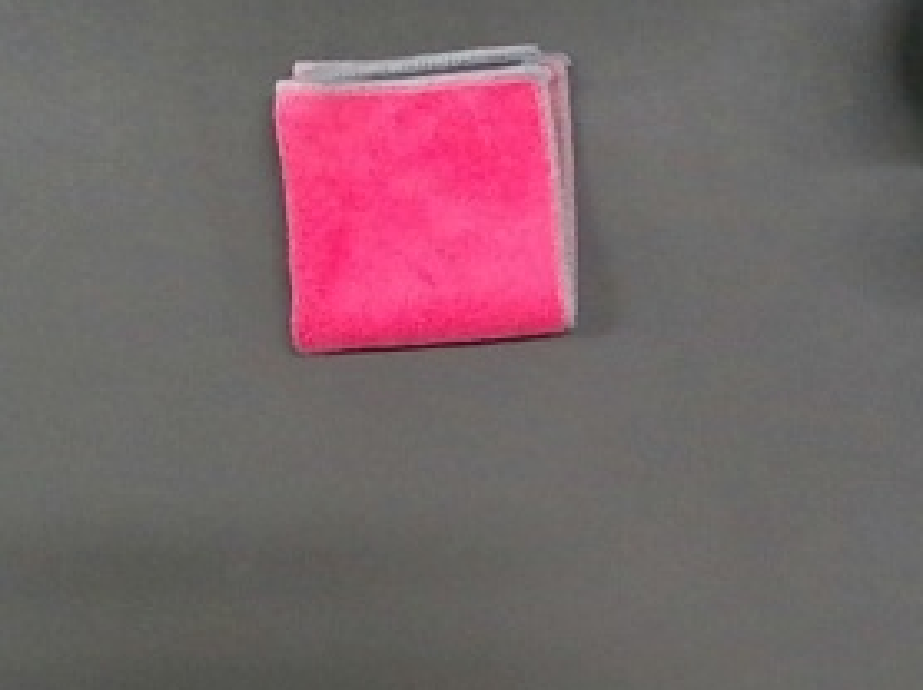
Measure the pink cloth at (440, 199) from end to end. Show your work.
Physical size ~ 12.3 cm
Edges: (282, 210), (573, 190)
Size in the image = sqrt((573 - 282)**2 + (210 - 190)**2) = 292 px
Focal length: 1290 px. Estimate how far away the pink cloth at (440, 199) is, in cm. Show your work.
Depth = focal length * physical size / size in the image = 1290 * 12.3 / 292 = 54.3 cm
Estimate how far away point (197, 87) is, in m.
0.553
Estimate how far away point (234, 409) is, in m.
0.574
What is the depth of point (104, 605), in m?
0.591
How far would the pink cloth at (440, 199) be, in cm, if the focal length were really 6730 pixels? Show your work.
Depth = focal length * physical size / size in the image = 6730 * 12.3 / 292 = 283.5 cm
